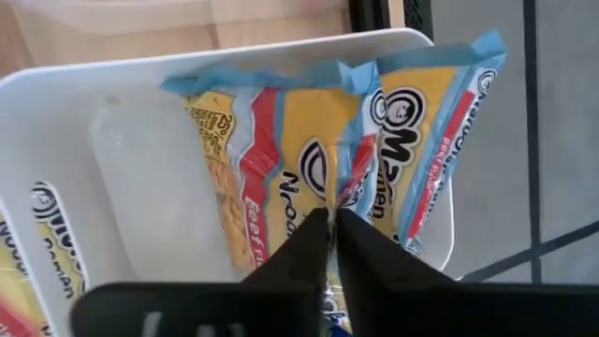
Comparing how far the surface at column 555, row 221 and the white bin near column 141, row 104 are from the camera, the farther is the surface at column 555, row 221.
